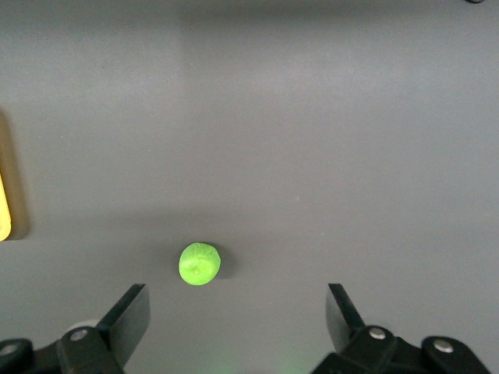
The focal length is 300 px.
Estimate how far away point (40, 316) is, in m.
0.637
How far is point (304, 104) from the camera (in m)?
0.535
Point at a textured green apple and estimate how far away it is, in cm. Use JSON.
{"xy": [200, 264], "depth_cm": 54.1}
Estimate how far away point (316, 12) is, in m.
0.502
